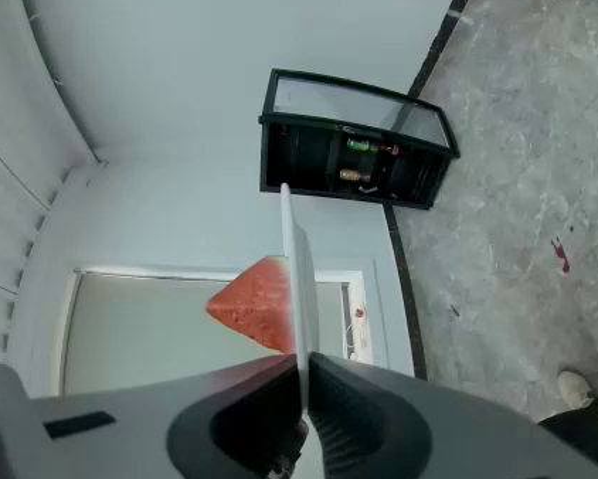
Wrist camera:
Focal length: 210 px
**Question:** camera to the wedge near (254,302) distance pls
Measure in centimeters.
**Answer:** 12 cm

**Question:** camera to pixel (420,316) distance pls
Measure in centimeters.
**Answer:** 124 cm

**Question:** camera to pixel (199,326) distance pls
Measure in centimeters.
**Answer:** 126 cm

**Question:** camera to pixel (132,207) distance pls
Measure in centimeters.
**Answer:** 151 cm

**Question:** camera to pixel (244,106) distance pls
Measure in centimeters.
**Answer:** 139 cm

